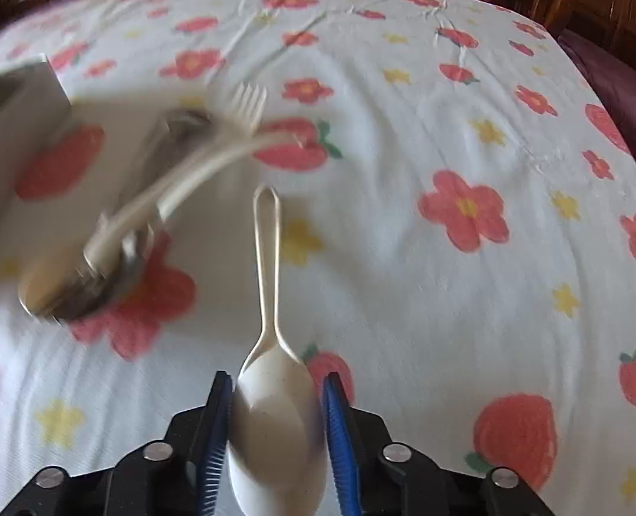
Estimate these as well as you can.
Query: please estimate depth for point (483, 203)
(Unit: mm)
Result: around 195 mm
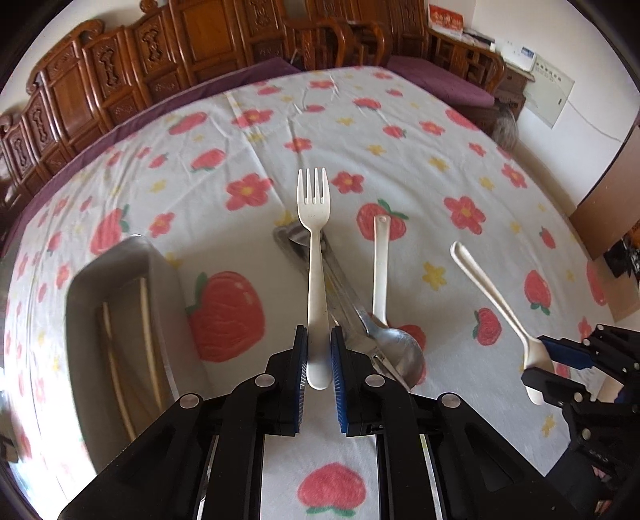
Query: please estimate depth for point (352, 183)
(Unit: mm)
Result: around 254 mm
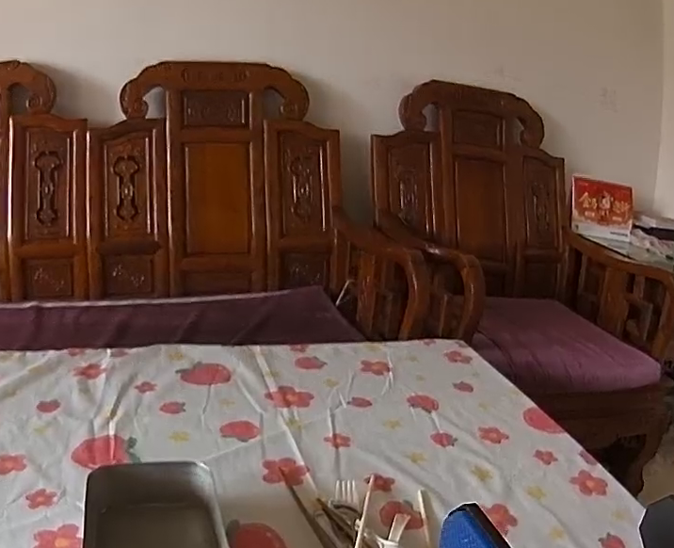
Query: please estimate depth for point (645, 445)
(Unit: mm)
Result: around 1393 mm
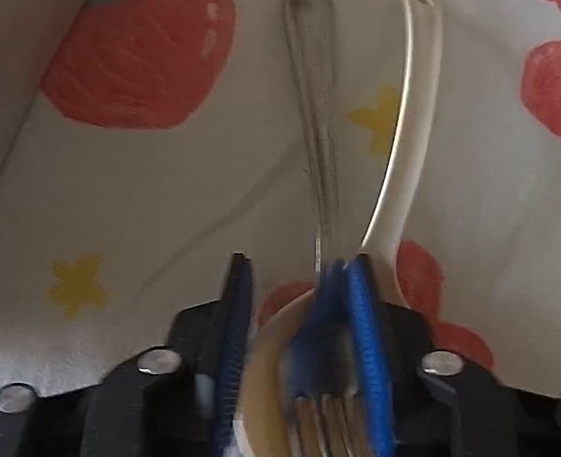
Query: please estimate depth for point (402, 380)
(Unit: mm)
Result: around 80 mm
